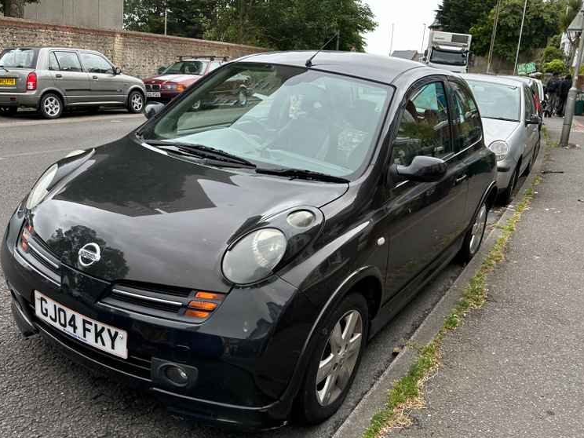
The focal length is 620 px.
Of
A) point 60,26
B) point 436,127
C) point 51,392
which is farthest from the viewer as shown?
point 60,26

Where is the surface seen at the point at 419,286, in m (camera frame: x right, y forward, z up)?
(0.83, 3.97, -0.44)

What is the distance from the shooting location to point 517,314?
440 cm

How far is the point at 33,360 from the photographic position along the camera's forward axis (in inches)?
127

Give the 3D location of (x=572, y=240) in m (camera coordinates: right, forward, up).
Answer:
(2.99, 6.43, -0.23)

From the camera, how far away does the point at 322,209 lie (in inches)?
110

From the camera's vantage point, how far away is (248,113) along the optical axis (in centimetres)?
371

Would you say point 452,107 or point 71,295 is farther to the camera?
point 452,107

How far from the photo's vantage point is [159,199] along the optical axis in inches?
112

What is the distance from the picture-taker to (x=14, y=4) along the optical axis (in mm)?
24188

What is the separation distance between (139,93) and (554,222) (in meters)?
13.7

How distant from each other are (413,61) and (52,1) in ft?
101

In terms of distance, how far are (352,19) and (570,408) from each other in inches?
2366

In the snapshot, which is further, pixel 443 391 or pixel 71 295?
pixel 443 391

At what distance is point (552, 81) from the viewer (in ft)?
86.3

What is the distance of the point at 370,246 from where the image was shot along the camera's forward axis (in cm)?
298

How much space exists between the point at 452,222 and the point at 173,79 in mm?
17012

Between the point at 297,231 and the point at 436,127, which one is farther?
the point at 436,127

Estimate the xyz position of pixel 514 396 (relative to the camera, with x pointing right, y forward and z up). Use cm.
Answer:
(120, 327, -95)

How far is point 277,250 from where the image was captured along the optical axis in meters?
2.52

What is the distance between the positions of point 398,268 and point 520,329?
4.28 ft

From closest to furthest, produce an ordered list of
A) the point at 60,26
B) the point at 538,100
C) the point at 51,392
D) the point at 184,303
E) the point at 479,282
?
the point at 184,303 → the point at 51,392 → the point at 479,282 → the point at 538,100 → the point at 60,26

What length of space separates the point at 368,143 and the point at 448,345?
1.43 metres
